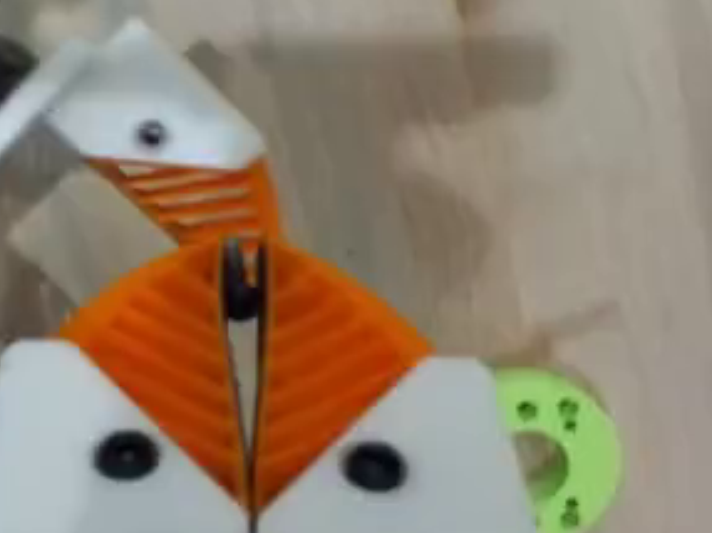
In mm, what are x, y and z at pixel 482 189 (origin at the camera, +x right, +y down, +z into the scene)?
(59, -37, 445)

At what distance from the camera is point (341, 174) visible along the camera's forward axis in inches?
17.25

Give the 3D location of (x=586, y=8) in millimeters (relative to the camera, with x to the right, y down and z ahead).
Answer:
(104, -119, 430)

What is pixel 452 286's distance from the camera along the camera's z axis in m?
0.46

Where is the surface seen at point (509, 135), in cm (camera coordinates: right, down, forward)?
(7.1, -6.3, 44.0)

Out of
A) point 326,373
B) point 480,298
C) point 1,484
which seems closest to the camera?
point 1,484

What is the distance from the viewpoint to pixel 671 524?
49.3 cm

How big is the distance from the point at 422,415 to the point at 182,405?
0.04 m

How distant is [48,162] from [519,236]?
23.1cm

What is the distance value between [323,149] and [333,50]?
47 millimetres

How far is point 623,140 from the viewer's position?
1.462 feet

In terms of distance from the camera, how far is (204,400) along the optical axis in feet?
0.51

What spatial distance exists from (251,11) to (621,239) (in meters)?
0.21

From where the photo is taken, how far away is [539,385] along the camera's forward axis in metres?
0.45

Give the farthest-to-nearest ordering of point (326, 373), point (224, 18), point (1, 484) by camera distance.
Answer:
point (224, 18), point (326, 373), point (1, 484)

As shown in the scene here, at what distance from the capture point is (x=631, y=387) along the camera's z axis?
0.47m

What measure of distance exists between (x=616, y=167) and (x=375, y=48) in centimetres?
12.7

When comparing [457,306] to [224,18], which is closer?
[224,18]

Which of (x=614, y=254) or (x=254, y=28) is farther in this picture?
(x=614, y=254)

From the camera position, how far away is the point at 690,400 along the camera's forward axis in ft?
1.57

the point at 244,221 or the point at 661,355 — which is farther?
the point at 661,355

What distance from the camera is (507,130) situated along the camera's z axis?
440mm
